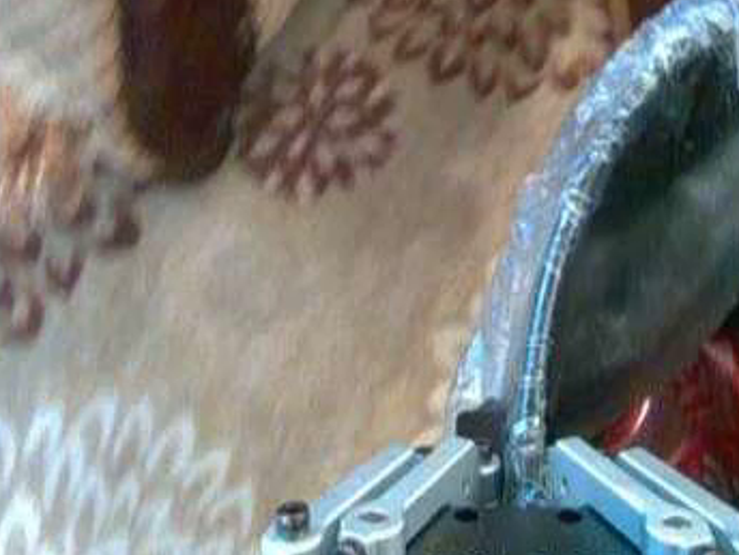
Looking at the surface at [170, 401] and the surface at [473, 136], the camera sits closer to the surface at [170, 401].
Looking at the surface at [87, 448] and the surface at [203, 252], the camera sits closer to the surface at [87, 448].
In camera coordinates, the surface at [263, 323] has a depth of seventy-six centimetres.
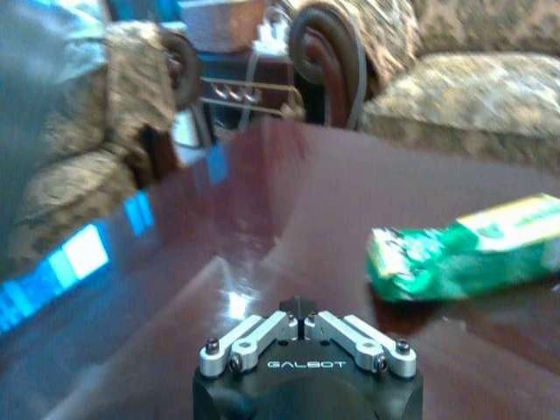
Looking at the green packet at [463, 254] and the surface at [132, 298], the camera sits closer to the green packet at [463, 254].
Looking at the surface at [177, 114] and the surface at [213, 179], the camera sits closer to the surface at [213, 179].
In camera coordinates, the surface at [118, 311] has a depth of thirty-one centimetres.
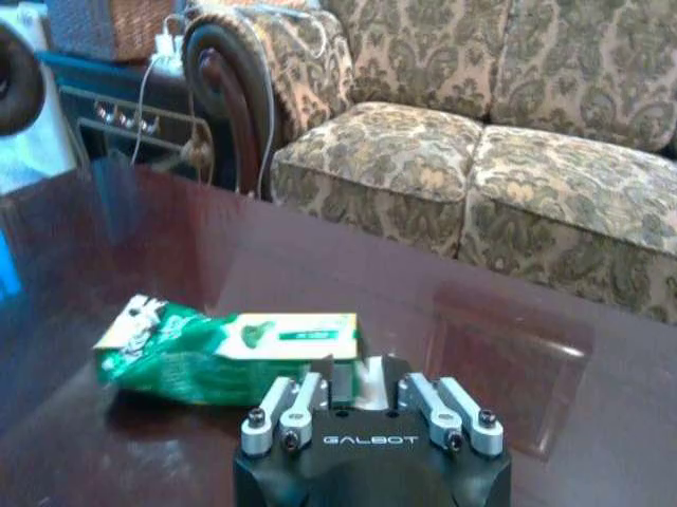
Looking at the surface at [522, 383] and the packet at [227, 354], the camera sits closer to the packet at [227, 354].
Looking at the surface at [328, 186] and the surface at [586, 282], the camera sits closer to the surface at [586, 282].
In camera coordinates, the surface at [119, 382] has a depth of twenty-five centimetres.
